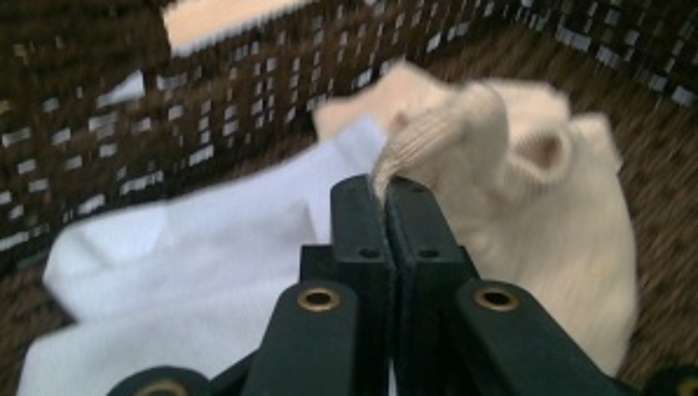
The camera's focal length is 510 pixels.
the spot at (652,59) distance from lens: 27.8 cm.
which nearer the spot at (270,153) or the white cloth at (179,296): The white cloth at (179,296).
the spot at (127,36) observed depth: 17.3 cm.
